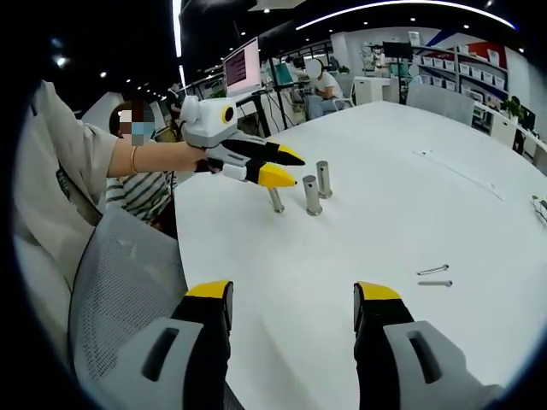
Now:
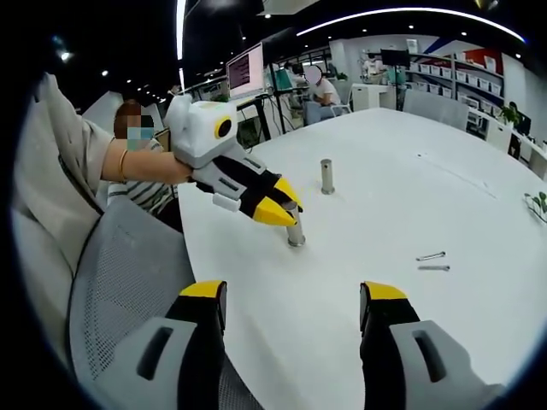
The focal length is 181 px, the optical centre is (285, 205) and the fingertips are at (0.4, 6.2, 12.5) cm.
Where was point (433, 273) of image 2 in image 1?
[435, 288]
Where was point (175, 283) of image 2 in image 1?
[171, 294]
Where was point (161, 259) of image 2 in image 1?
[155, 269]
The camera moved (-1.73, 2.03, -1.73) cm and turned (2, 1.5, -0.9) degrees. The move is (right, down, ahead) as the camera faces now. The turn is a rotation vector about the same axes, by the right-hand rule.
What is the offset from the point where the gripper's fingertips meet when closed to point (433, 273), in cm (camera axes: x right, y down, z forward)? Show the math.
In image 1: (435, 288)
Lens distortion: too large to triangulate
Depth by eye ≈ 16.4 cm
Right of the camera ≈ 19.4 cm
Down from the camera ≈ 8.8 cm
Offset = (right, down, depth) − fingertips = (19.4, 8.8, 16.4) − (0.4, 6.2, 12.5) = (19.0, 2.6, 3.9) cm
Would the fingertips close on that exact spot? no
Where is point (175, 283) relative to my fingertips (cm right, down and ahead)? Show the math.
In image 1: (171, 294)
Lens distortion: too large to triangulate
Depth by eye ≈ 22.6 cm
Right of the camera ≈ -17.3 cm
Down from the camera ≈ 12.2 cm
Offset = (right, down, depth) − fingertips = (-17.3, 12.2, 22.6) − (0.4, 6.2, 12.5) = (-17.7, 6.0, 10.1) cm
Would the fingertips close on that exact spot? no
